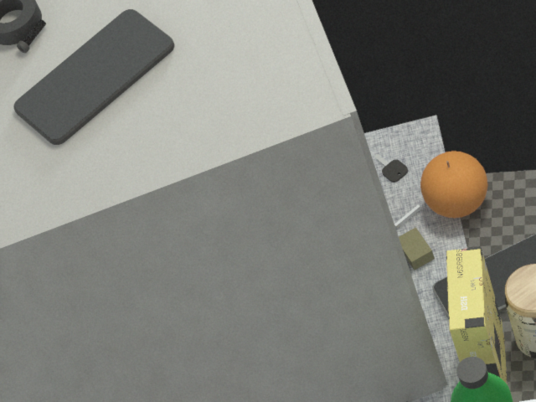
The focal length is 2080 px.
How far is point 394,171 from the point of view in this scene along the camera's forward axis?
8.204ft

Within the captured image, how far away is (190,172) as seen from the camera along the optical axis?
75.58 inches

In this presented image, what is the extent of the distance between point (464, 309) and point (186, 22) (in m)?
0.428

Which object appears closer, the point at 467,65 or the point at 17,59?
the point at 17,59

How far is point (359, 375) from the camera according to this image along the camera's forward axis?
7.382 feet

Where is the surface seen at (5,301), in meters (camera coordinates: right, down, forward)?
(-0.250, 0.095, 1.984)

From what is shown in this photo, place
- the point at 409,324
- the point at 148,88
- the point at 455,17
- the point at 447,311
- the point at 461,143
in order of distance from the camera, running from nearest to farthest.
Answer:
the point at 148,88 < the point at 409,324 < the point at 447,311 < the point at 455,17 < the point at 461,143

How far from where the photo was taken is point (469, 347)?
86.15 inches

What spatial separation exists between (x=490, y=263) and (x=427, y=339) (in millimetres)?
188

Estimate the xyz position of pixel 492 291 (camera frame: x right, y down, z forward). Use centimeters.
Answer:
(24.4, 9.9, 226.5)

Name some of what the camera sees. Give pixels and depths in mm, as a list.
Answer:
- box (474, 311): 2165 mm
- bolt (31, 37): 2053 mm

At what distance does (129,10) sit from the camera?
6.702ft

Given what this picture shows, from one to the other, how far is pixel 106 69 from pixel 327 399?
484 mm

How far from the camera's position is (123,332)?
207.4cm

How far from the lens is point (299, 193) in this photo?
1.980 metres

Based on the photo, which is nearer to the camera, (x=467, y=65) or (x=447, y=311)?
(x=447, y=311)

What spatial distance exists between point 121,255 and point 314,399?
0.377 m

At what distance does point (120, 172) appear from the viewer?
76.35 inches
